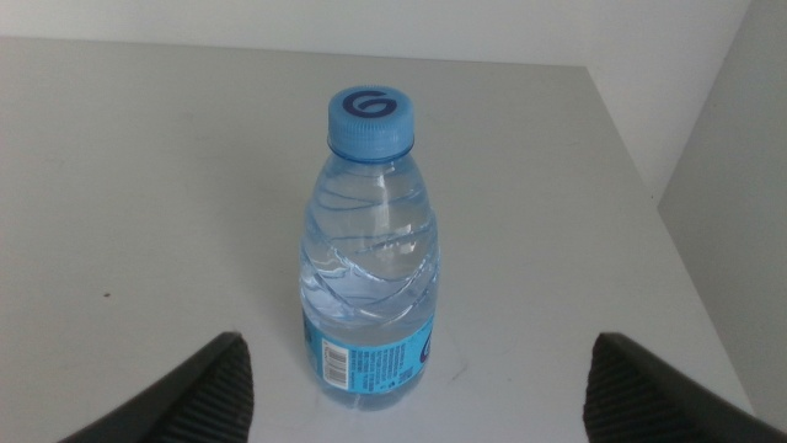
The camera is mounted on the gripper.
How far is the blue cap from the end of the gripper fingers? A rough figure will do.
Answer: 11 cm from the fingertips.
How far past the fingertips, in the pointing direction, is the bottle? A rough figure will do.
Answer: 10 cm along the approach axis.
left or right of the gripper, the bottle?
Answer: Left, no doubt.
